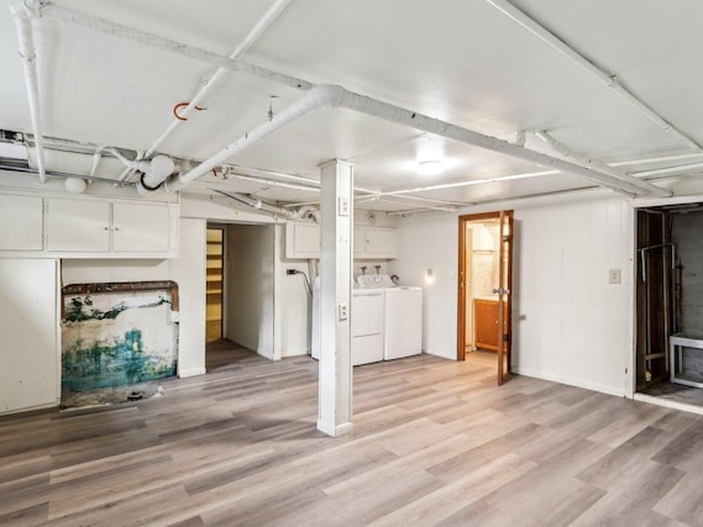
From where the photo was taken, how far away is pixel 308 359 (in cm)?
563

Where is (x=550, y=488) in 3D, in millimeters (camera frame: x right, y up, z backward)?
(1224, -1385, -2518)

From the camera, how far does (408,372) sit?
511cm

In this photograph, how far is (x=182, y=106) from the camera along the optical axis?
214 cm

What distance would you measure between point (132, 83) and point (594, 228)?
4492 millimetres

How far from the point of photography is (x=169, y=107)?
2.19 metres

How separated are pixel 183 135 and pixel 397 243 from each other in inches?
179

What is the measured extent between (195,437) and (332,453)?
1109mm

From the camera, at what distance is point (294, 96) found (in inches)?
79.2

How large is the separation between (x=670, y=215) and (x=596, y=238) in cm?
138

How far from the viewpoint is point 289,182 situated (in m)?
4.17

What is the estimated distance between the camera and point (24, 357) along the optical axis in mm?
3606

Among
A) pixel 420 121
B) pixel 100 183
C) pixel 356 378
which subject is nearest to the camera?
pixel 420 121

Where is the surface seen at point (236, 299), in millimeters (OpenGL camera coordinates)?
(-1913, -595, -6706)

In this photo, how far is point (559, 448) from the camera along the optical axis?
10.0 ft

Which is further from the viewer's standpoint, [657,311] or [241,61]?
[657,311]

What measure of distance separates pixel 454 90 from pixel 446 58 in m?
0.33

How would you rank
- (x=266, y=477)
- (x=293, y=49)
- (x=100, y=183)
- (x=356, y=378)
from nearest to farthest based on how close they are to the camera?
1. (x=293, y=49)
2. (x=266, y=477)
3. (x=100, y=183)
4. (x=356, y=378)

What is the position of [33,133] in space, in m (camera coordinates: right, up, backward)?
(-1.96, 0.80, -2.47)

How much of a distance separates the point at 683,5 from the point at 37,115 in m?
2.71

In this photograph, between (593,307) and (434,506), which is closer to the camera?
(434,506)

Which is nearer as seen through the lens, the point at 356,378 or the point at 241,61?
the point at 241,61

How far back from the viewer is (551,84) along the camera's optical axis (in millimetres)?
1911
